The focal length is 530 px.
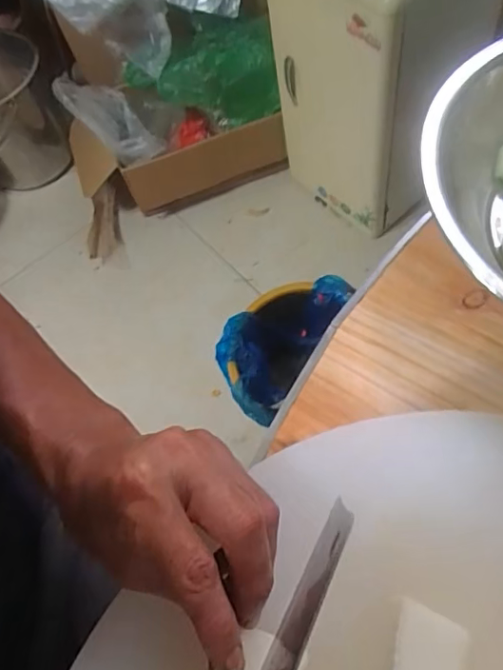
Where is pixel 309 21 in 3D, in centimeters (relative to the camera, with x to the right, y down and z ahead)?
(11.2, -60.6, 96.2)

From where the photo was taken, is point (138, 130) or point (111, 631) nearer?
point (111, 631)

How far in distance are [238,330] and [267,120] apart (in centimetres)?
62.3

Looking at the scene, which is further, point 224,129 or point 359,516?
point 224,129

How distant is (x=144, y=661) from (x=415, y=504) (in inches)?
6.39

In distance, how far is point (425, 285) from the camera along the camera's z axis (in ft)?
1.241

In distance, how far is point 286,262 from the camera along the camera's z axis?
4.247 ft

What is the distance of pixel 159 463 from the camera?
0.253m

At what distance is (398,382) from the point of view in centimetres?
35.7

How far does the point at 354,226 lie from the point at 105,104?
26.28 inches

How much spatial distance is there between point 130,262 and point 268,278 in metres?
0.339

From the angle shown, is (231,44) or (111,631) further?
(231,44)

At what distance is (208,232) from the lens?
1332mm

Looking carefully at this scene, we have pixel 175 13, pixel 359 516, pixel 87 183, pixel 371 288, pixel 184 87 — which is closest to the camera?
pixel 359 516

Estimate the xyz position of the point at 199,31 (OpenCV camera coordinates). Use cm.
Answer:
(-12.0, -70.5, 118.1)

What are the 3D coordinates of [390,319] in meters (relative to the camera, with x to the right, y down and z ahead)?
(0.100, -0.013, 0.374)

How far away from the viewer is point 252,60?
1.194m

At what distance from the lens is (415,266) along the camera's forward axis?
0.386 meters

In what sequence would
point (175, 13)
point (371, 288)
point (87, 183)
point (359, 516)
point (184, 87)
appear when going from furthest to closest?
point (87, 183) > point (184, 87) > point (175, 13) > point (371, 288) > point (359, 516)

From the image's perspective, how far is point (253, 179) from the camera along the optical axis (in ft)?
4.308

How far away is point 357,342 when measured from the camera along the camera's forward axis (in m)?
0.371

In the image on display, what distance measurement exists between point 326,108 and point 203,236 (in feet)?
1.419

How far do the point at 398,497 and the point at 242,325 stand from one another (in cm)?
61.9
